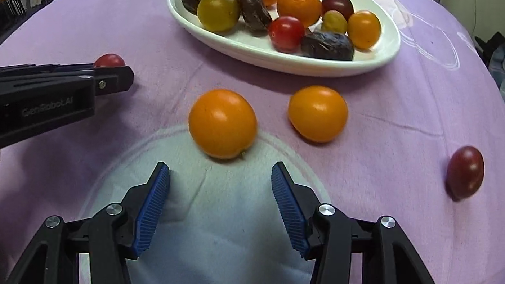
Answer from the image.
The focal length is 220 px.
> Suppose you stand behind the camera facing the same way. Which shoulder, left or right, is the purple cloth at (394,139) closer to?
right
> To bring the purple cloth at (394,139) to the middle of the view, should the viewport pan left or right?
right
